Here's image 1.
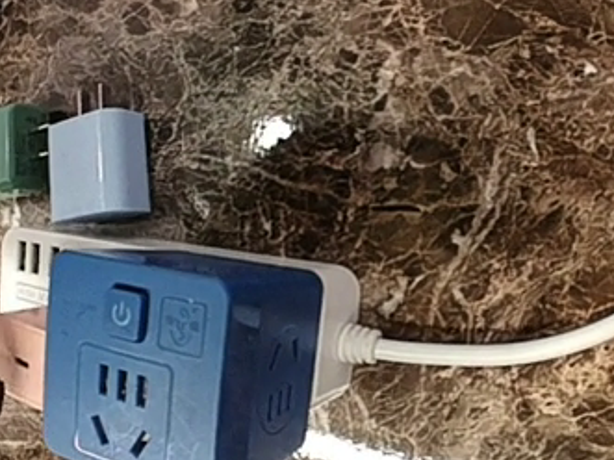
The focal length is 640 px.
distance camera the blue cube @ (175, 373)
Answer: approximately 14.8 centimeters
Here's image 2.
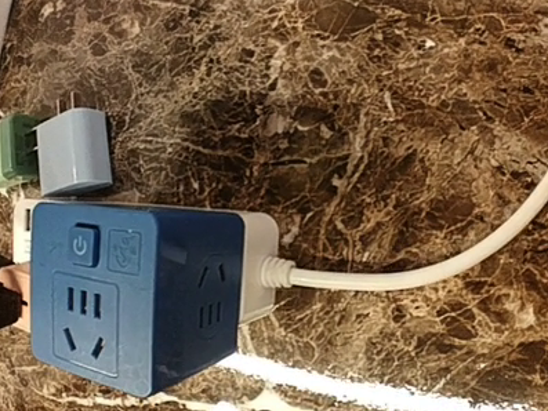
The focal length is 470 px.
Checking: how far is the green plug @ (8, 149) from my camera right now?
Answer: approximately 26.1 centimeters
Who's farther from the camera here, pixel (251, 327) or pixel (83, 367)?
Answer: pixel (251, 327)
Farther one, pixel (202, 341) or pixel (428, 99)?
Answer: pixel (428, 99)
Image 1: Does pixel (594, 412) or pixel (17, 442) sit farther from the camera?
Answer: pixel (17, 442)
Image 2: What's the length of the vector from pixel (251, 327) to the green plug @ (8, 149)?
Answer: approximately 18.4 centimeters
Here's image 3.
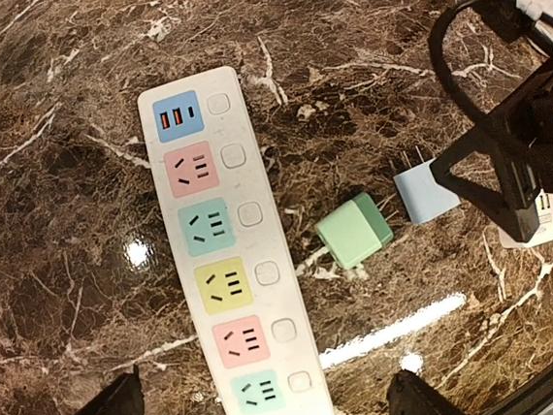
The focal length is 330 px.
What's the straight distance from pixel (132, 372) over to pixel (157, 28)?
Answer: approximately 30.9 centimeters
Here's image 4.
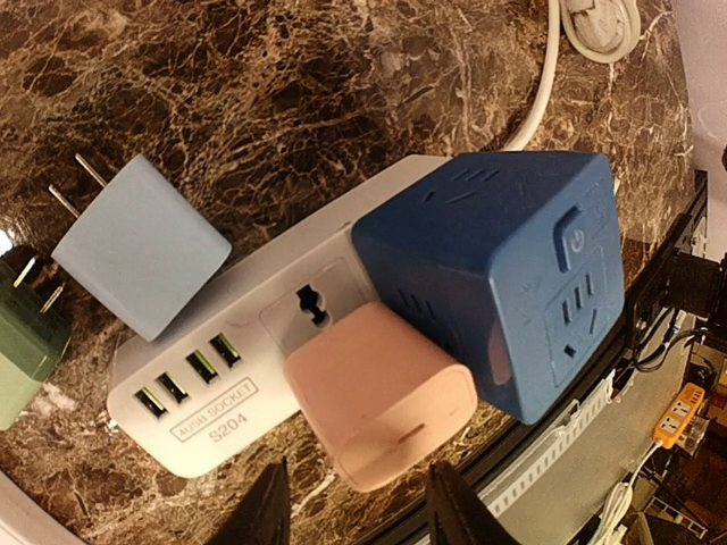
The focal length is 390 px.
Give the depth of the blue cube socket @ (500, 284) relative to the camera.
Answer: approximately 7.6 centimeters
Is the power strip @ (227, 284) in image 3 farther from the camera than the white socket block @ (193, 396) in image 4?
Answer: yes
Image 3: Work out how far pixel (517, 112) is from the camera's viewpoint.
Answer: approximately 11.9 centimeters
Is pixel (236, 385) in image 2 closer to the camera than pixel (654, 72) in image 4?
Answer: yes
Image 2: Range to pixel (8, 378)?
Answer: approximately 30.8 centimeters
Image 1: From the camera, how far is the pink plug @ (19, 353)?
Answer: approximately 19.0 centimeters
